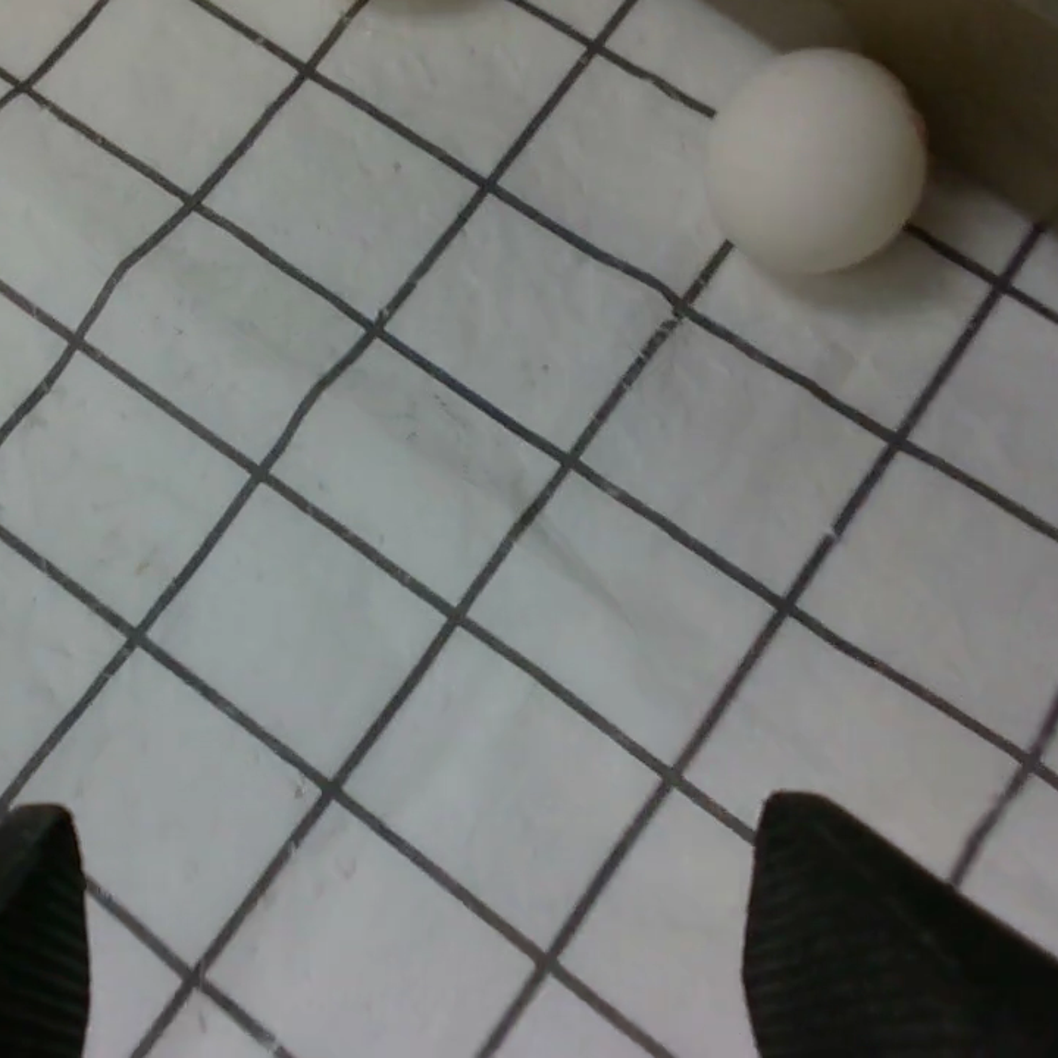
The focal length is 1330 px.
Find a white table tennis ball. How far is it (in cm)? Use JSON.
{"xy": [819, 134], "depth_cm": 24.4}
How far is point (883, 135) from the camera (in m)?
0.243
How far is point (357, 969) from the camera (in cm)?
23.7
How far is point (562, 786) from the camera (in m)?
0.244
